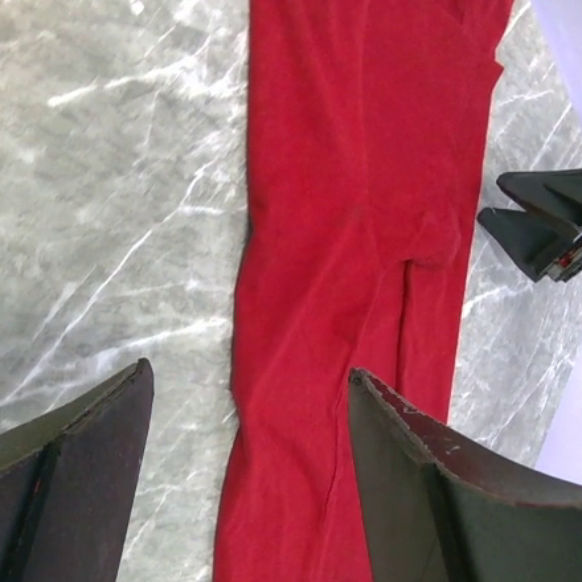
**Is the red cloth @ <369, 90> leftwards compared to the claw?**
no

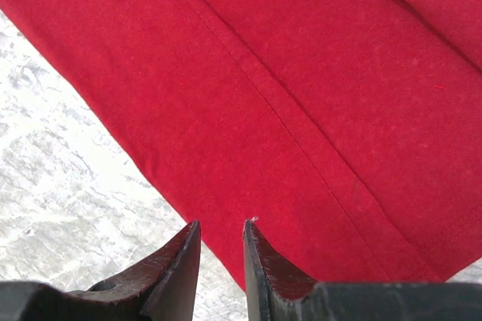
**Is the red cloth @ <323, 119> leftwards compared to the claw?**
no

